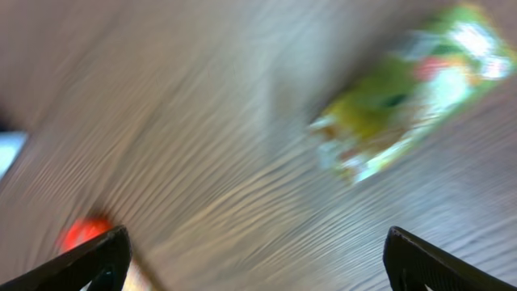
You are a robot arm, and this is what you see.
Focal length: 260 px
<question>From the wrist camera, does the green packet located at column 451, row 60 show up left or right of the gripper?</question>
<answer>Right</answer>
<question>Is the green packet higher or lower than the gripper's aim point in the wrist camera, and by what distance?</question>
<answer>Up by 1.9 inches</answer>
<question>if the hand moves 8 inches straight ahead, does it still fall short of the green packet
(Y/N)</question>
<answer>N</answer>
